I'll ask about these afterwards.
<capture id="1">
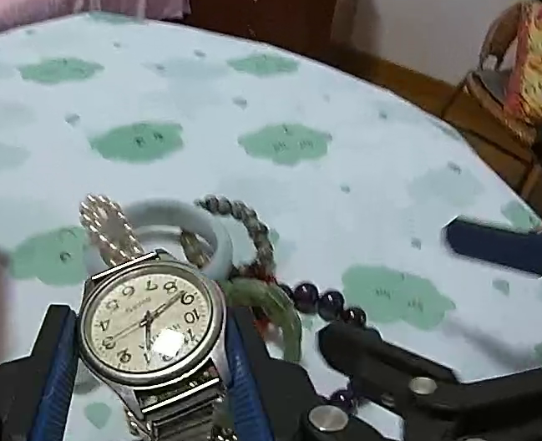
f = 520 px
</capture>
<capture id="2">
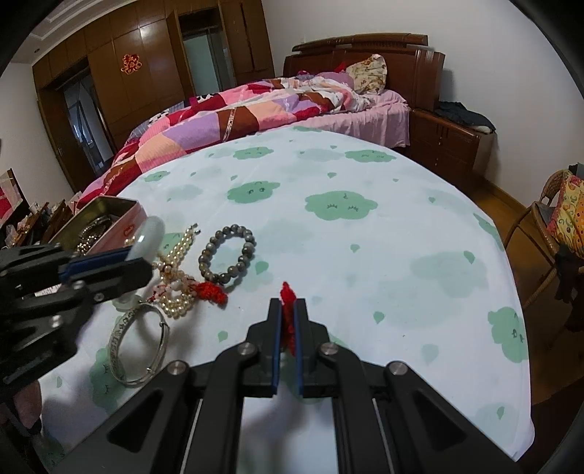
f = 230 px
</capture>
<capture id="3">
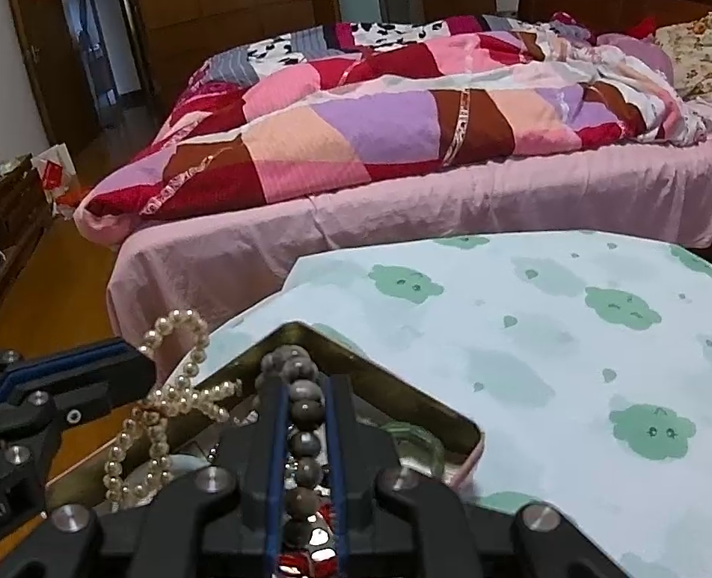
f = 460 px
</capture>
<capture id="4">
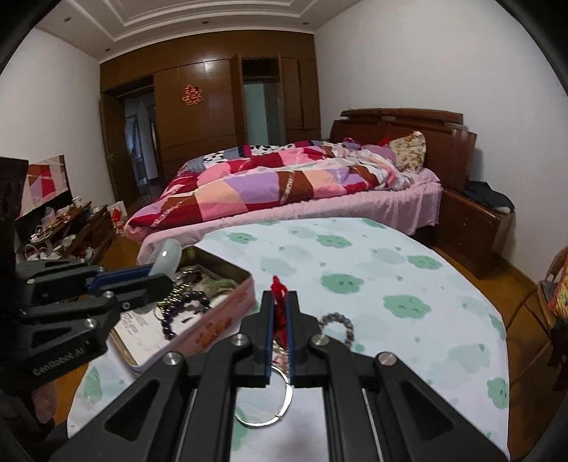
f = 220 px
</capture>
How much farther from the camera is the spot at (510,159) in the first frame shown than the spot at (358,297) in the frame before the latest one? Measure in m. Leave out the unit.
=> 0.841
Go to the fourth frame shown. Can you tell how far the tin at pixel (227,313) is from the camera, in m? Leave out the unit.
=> 0.260
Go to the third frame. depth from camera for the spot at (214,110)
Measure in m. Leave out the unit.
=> 1.232
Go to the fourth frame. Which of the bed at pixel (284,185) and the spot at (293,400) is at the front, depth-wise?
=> spot at (293,400)
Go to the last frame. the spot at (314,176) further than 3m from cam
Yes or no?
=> No
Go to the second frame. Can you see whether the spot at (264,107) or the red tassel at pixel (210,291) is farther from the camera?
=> spot at (264,107)
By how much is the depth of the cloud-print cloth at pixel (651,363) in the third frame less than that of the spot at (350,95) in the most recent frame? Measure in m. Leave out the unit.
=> 2.094
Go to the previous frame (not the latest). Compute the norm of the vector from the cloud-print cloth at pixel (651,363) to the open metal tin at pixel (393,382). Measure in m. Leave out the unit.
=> 0.207
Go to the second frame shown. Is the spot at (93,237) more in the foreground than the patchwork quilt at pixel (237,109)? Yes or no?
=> Yes
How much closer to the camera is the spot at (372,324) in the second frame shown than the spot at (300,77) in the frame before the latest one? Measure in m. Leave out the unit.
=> 0.959
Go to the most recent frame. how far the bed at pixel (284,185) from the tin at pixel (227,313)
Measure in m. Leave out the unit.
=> 0.882
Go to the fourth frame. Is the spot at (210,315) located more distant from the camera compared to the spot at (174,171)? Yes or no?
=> No
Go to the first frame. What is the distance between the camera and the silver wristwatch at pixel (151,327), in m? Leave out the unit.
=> 0.114
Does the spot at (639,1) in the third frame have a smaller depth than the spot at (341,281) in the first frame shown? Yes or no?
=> No
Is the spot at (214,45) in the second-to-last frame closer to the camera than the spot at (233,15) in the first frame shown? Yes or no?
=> No
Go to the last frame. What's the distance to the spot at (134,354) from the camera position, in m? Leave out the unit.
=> 0.208
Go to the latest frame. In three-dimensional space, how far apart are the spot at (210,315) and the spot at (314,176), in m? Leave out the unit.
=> 1.056
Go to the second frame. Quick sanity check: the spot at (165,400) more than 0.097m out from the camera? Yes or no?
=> No
